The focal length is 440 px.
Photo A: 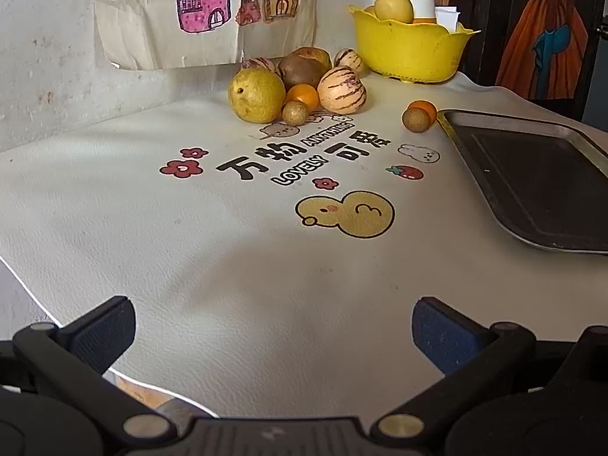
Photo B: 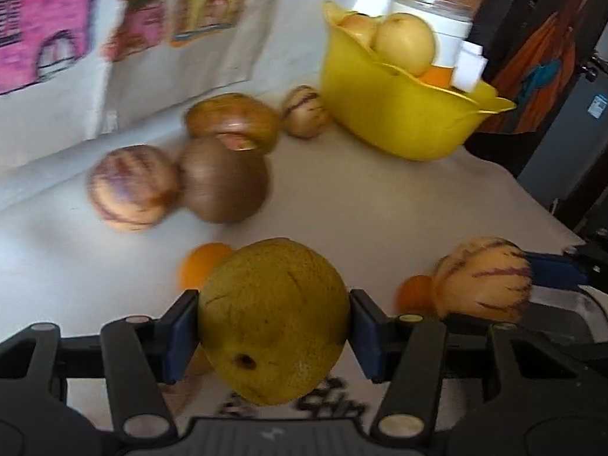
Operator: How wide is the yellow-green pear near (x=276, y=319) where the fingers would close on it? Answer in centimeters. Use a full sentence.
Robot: From the image, the width of the yellow-green pear near (x=276, y=319) is estimated at 5.0 centimetres.
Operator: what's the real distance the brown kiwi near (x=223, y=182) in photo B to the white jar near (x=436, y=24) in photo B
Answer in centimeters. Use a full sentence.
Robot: A string stretched from the brown kiwi near (x=223, y=182) in photo B to the white jar near (x=436, y=24) in photo B would measure 25.5 centimetres.
